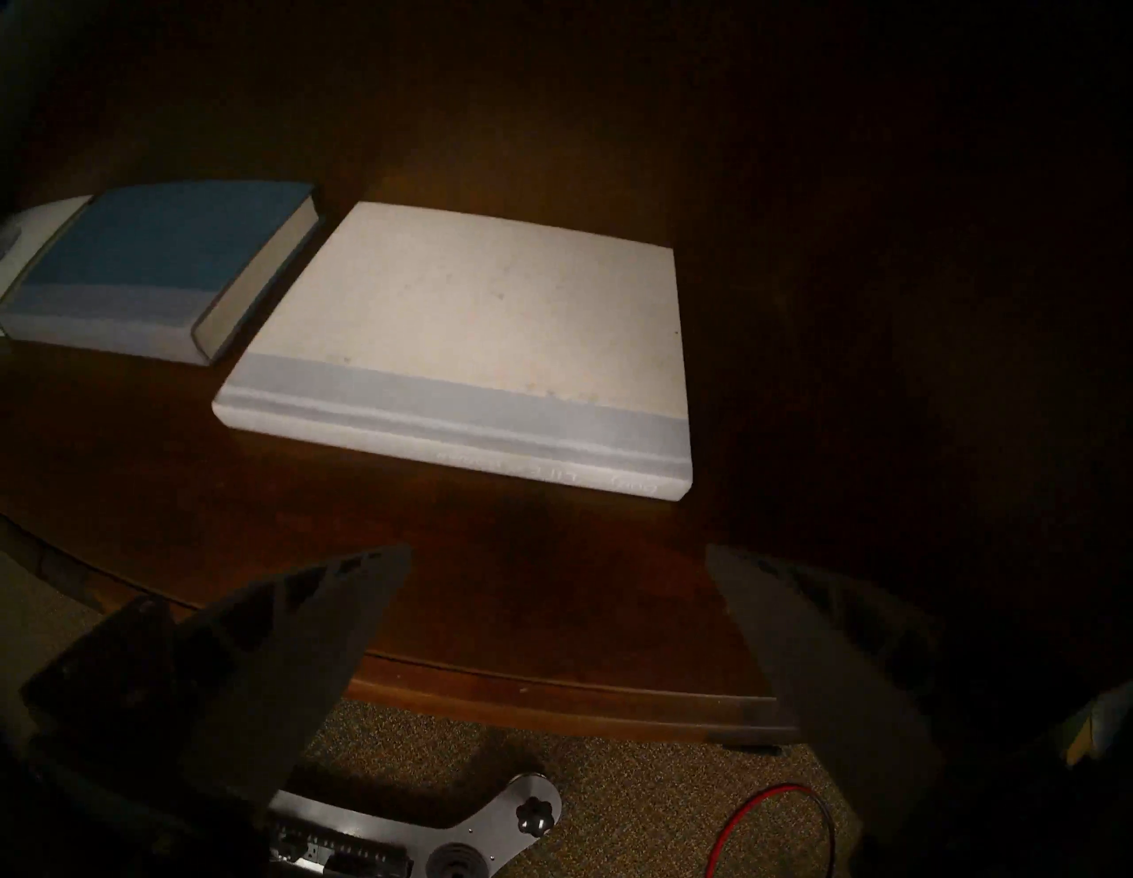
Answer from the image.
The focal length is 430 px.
Does dragging the skewed blue hardcover book @ (x=159, y=272) rightward take it away from the middle of the image?
no

To set a cup at the far left of the pair in the image, next to which object should it go, the skewed blue hardcover book @ (x=159, y=272) or the plain white book @ (x=438, y=336)?
the skewed blue hardcover book

